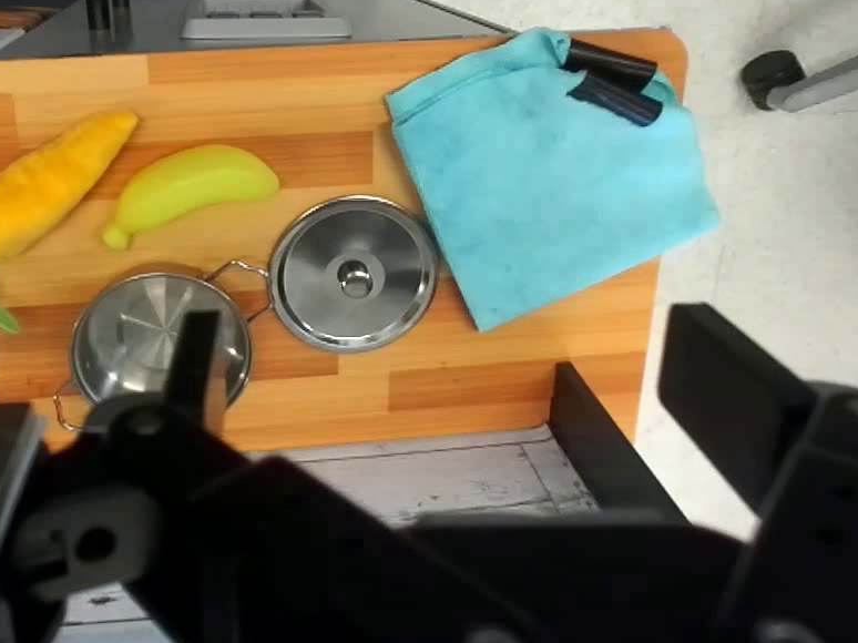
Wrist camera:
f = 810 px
- est. distance the lid at (353, 254) to the pot at (143, 328) (mm): 127
- width of the lid in scene (mm): 97
- viewer distance to the pot (mm): 464
